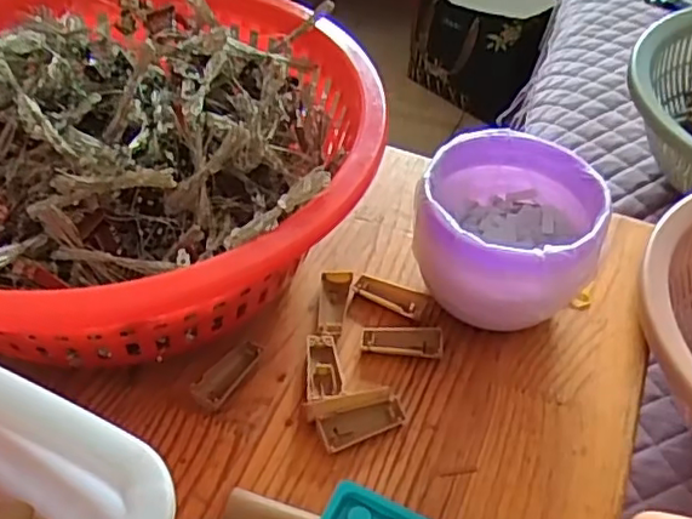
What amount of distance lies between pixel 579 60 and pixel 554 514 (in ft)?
2.229

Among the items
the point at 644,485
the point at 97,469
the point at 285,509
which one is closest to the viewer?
the point at 97,469

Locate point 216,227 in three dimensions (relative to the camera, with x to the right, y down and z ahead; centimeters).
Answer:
(-7.5, -1.9, 41.8)

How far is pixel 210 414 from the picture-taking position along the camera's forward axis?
0.408 metres

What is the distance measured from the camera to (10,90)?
1.443 feet

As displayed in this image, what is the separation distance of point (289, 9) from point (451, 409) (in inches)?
11.78

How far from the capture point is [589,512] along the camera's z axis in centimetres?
37.5

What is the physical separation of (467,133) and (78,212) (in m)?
0.236

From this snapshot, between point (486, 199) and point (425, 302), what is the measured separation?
0.279 ft

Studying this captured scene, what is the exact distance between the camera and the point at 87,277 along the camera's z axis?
0.390m

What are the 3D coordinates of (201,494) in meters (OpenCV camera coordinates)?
(-0.075, 0.123, 0.375)

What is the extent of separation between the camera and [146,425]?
15.97 inches

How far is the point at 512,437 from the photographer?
1.337 ft

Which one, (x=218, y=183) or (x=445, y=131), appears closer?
(x=218, y=183)

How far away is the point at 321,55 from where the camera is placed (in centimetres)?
48.8

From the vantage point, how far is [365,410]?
1.337ft

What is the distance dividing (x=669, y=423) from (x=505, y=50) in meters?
1.080

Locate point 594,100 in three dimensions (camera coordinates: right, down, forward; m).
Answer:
(0.285, -0.183, 0.824)

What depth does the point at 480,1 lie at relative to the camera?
1.675m

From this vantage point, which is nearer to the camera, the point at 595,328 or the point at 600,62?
the point at 595,328

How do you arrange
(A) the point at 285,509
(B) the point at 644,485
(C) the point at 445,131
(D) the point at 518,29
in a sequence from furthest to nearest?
(C) the point at 445,131, (D) the point at 518,29, (B) the point at 644,485, (A) the point at 285,509

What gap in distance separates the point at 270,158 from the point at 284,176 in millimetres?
13

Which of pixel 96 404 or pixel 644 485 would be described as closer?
pixel 96 404
